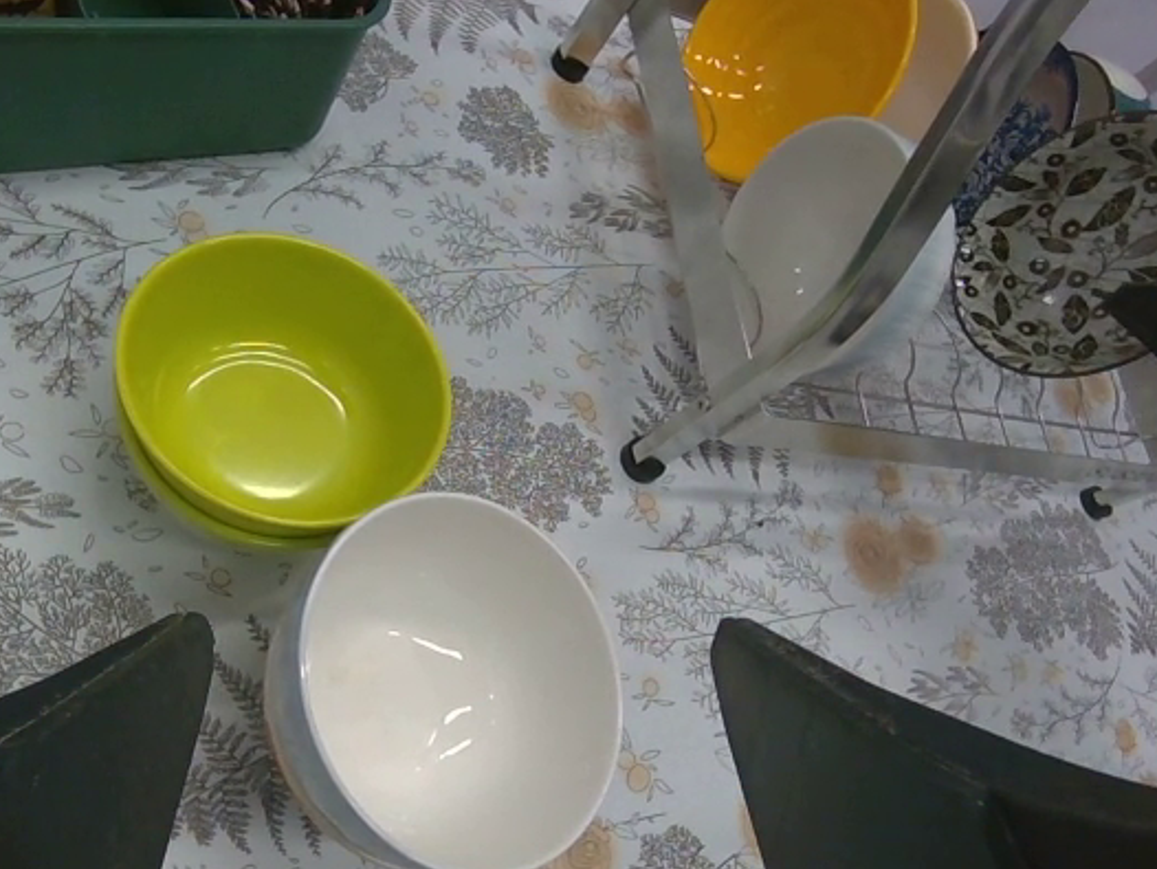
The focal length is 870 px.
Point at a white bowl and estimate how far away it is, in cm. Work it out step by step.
Pixel: (445, 667)
Opposite edges: (354, 848), (551, 543)
Size in pixels = sqrt((551 - 354)^2 + (848 - 543)^2) = 363 px
Physical size: about 11.7 cm
Depth = focal length * physical size / size in pixels = 870 * 11.7 / 363 = 28.0 cm
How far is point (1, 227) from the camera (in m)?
0.344
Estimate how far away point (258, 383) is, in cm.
32.6
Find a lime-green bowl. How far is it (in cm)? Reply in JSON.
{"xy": [282, 383], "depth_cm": 33.0}
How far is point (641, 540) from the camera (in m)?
0.423
